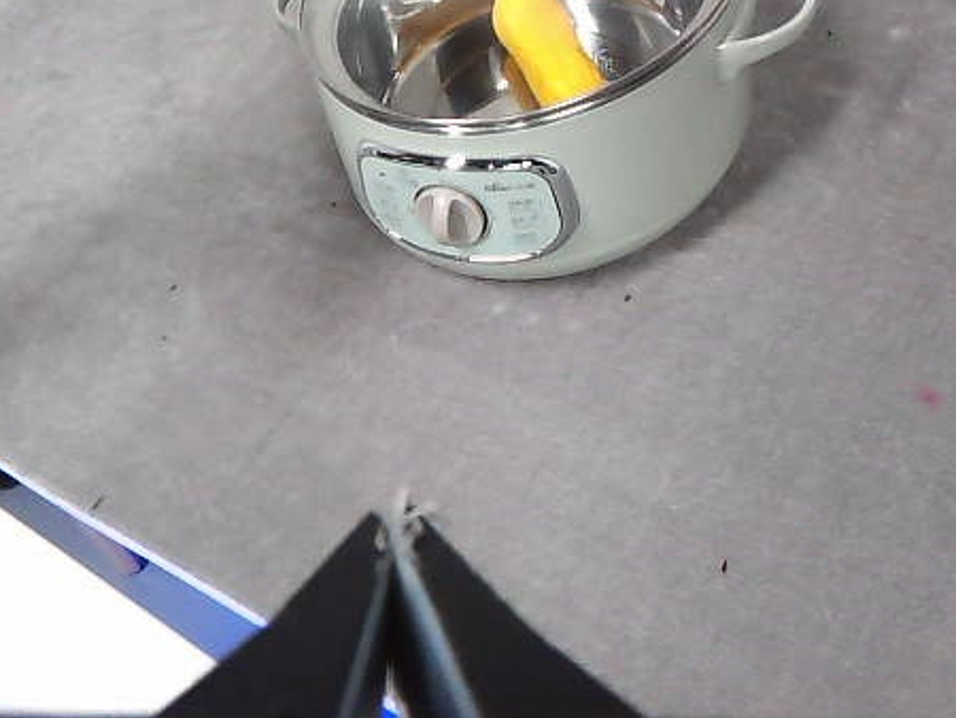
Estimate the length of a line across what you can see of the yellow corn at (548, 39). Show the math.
Real size: about 3.6 cm
Edge pixels: (514, 58), (572, 26)
Size in pixels = sqrt((572 - 514)^2 + (58 - 26)^2) = 66 px
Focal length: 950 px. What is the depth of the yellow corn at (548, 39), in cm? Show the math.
Depth = focal length * real size / size in pixels = 950 * 3.6 / 66 = 51.8 cm
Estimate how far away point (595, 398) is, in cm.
50.8
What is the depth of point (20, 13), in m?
0.869
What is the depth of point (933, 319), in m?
0.483
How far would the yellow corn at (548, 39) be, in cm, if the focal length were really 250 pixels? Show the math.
Depth = focal length * real size / size in pixels = 250 * 3.6 / 66 = 13.6 cm
